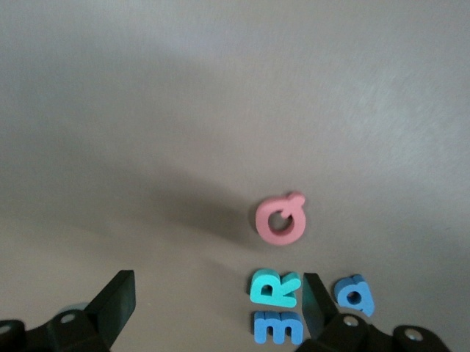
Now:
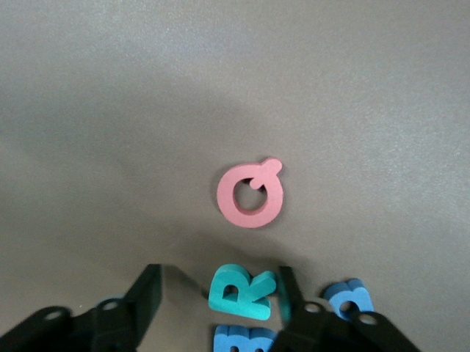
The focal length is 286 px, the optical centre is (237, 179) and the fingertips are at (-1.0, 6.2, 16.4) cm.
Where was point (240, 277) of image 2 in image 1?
[274, 279]
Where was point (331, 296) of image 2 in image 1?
[341, 288]
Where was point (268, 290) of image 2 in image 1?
[295, 287]
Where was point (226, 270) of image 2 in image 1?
[263, 274]
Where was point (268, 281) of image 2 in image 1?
[295, 281]
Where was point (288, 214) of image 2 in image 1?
[308, 231]
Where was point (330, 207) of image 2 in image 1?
[341, 225]
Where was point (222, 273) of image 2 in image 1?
[260, 277]
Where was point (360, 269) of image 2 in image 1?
[362, 268]
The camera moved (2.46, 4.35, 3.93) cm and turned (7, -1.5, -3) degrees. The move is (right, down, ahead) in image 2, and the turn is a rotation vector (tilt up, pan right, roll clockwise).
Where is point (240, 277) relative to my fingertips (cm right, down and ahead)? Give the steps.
In image 1: (274, 279)
Lens distortion: small
Without the rotation = (274, 279) rotated by (-7, 1.5, 3) degrees = (277, 323)
Shift in y = 323 − 277 = 46 px
Pixels from centre = 323 − 179 = 144 px
Depth = (focal length × move down − pixels from centre × move ahead) ÷ shift = (286 × 4.35 − 144 × 3.93) ÷ 46 = (1244.1 − 565.92) ÷ 46 = 678.18 ÷ 46 = 14.7 cm
Right of the camera = (x − centre x) × depth ÷ focal length = (240 − 237) × 14.7 ÷ 286 = 0.2 cm
Down from the camera = (y − centre y) × depth ÷ focal length = (277 − 179) × 14.7 ÷ 286 = 5.0 cm
From the fingertips = (right, down, depth) − fingertips = (0.2, 5.0, 14.7) − (-1.0, 6.2, 16.4) = (1.2, -1.2, -1.7) cm
Would the fingertips close on that exact spot? maybe
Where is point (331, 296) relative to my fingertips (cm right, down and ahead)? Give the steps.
In image 1: (341, 288)
Lens distortion: small
Without the rotation = (341, 288) rotated by (-7, 1.5, 3) degrees = (349, 338)
Shift in y = 338 − 296 = 42 px
Pixels from centre = 338 − 179 = 159 px
Depth = (focal length × move down − pixels from centre × move ahead) ÷ shift = (286 × 4.35 − 159 × 3.93) ÷ 42 = (1244.1 − 624.87) ÷ 42 = 619.23 ÷ 42 = 14.7 cm
Right of the camera ≈ 4.9 cm
Down from the camera ≈ 6.1 cm
From the fingertips = (right, down, depth) − fingertips = (4.9, 6.1, 14.7) − (-1.0, 6.2, 16.4) = (5.9, -0.1, -1.7) cm
Would the fingertips close on that exact spot? no
